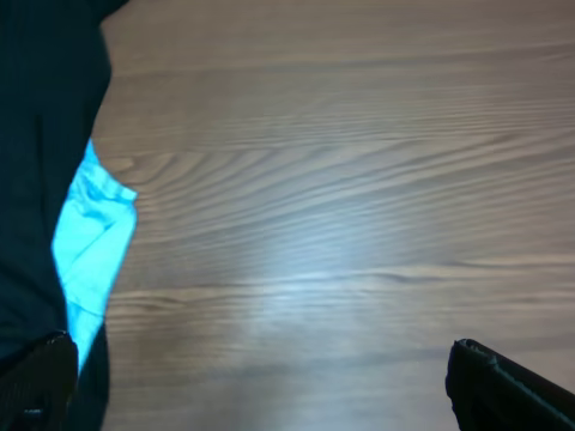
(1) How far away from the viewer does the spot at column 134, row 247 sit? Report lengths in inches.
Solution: 13.3 in
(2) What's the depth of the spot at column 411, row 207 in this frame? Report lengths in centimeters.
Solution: 36.9 cm
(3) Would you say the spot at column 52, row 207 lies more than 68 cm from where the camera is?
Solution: Nope
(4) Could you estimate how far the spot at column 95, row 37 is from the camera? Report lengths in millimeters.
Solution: 371 mm
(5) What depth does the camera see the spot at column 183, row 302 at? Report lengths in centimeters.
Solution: 33.0 cm
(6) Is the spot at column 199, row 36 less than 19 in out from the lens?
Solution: Yep
